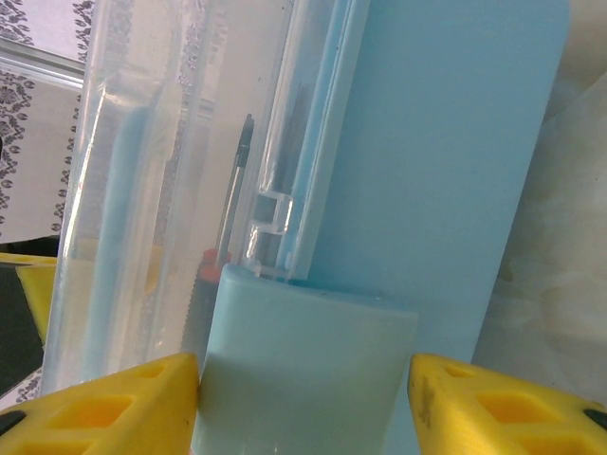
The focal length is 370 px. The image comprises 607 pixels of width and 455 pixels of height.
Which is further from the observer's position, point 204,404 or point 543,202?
point 543,202

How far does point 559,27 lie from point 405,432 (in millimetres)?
121

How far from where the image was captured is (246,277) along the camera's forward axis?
0.289 feet

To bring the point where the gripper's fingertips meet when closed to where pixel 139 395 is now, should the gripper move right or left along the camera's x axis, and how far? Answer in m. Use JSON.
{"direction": "left", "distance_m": 0.031}

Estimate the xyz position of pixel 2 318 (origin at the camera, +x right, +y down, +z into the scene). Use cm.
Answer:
(-11.3, 3.3, 13.8)

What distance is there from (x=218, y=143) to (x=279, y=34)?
0.033 metres

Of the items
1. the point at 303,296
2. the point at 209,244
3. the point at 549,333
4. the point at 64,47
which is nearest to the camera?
the point at 303,296

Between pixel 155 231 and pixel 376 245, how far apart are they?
0.063 meters

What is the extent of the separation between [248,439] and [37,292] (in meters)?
0.106

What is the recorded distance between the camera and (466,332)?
0.107 metres

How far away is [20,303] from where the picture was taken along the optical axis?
0.139m

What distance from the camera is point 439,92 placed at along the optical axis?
0.326ft

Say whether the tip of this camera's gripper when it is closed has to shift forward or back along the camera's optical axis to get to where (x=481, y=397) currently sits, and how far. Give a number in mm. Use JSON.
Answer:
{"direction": "back", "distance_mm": 24}

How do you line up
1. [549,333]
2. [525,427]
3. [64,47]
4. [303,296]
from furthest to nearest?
[64,47]
[549,333]
[303,296]
[525,427]

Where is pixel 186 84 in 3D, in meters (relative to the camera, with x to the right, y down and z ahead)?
(-0.033, -0.041, 0.104)

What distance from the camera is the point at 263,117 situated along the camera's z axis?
102mm

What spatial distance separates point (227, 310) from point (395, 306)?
0.132 ft

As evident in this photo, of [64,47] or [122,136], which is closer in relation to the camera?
[122,136]

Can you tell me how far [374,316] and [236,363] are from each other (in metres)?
0.034

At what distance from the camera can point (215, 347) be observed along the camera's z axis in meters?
0.087

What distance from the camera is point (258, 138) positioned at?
10.3 centimetres

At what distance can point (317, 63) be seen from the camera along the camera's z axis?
9.4 cm

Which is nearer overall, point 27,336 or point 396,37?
point 396,37

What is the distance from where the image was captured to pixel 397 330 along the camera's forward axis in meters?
0.088

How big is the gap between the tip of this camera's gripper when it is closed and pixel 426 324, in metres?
0.037

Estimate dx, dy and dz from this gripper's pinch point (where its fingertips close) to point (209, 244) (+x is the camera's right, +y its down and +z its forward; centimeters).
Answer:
(-2.8, -3.2, 1.6)

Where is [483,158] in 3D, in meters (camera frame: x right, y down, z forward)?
(0.050, -0.020, 0.103)
